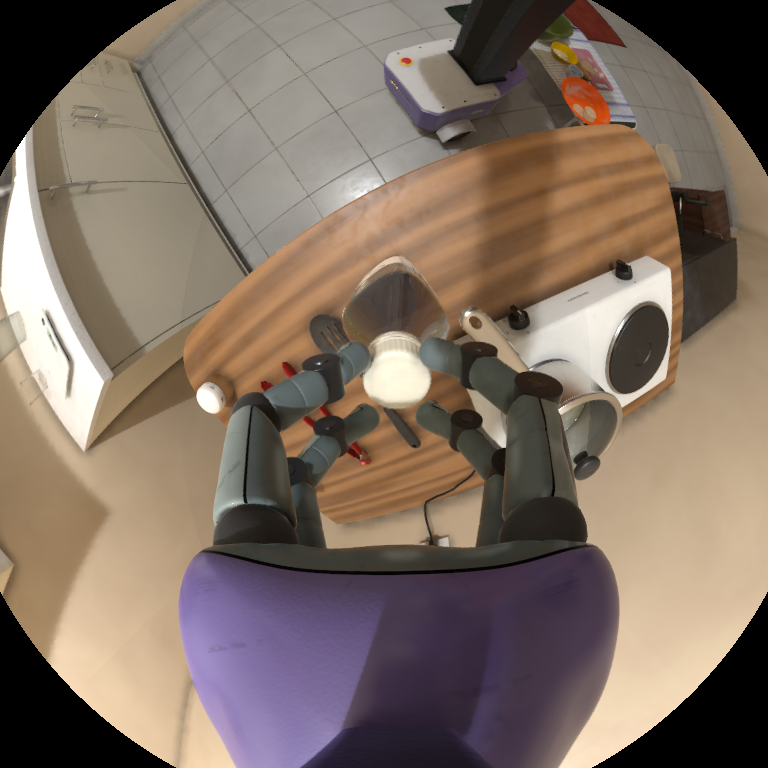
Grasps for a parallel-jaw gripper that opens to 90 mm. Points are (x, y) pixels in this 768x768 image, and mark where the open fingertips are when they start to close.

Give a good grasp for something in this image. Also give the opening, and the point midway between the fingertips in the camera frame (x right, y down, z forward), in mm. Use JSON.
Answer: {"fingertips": [[201, 378], [229, 406]], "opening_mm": 81, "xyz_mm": [-334, 18, 448]}

